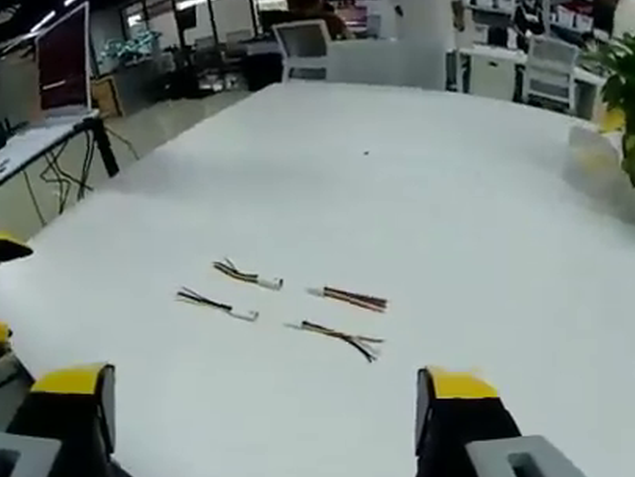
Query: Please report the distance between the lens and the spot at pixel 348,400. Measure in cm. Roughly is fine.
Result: Close to 25cm.
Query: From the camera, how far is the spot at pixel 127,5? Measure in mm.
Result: Looks like 3757mm.
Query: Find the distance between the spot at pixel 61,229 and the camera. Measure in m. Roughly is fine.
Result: Roughly 0.46m.
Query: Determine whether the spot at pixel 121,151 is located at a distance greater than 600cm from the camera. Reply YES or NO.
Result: NO
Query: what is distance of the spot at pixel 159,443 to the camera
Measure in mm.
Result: The depth is 208mm.
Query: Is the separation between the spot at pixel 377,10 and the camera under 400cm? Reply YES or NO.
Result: YES
